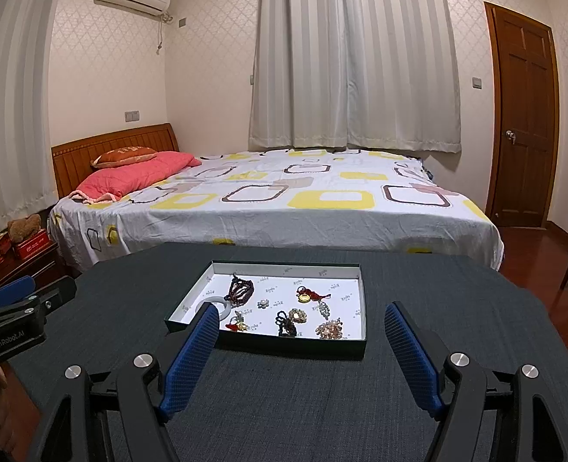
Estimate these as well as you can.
For this image, determine the depth of the dark cloth table at (303, 413).
=> 10.7 inches.
How far away does the red-corded gold charm at (306, 296) sit from the point where this was shot?
=> 19.2 inches.
what depth is the surface at (330, 46) at
=> 63.6 inches.
Looking at this photo, is the surface at (480, 67) or the pearl brooch at (331, 327) farther from where the picture was taken?
=> The surface at (480, 67).
Can you tell how far the surface at (521, 164) is from the camera?
=> 60.5 inches.
How far does the surface at (250, 118) lie from the point of view of this shot?
=> 82.1 inches.
Which sits further from the lens, the surface at (199, 363) or the surface at (351, 175)?
=> The surface at (351, 175).
